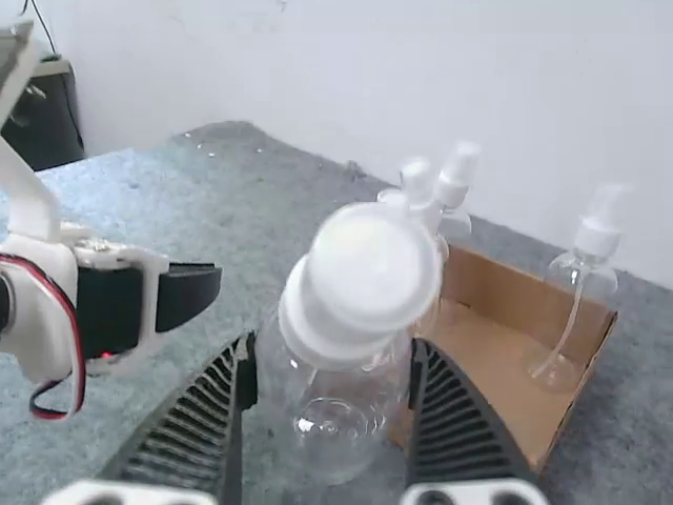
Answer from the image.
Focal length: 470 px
Next: depth of the spot at pixel 608,147 minus depth of the spot at pixel 447,338. Answer in cm. Round it. Format: JSON Answer: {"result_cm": 6}
What's the spatial distance between the spot at pixel 108,48 and the spot at pixel 102,20? Answer in cm. Round it. Format: JSON Answer: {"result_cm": 5}
distance from the spot at pixel 447,338 to the spot at pixel 278,403? Answer in cm. Round it. Format: JSON Answer: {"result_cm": 27}
Distance of the spot at pixel 278,403 from camera < 28 centimeters? Format: JSON Answer: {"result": true}
Depth reading at the spot at pixel 282,53? Answer in cm. Round it. Format: JSON Answer: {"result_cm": 65}
How much distance separates the camera from the spot at pixel 108,48? Answer in cm. Round it. Format: JSON Answer: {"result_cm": 95}
In this picture, how far from the camera is the spot at pixel 102,20? Answer in cm. Round it. Format: JSON Answer: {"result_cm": 92}
Under 5.7 centimeters from the camera, the spot at pixel 281,365? Format: JSON Answer: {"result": false}
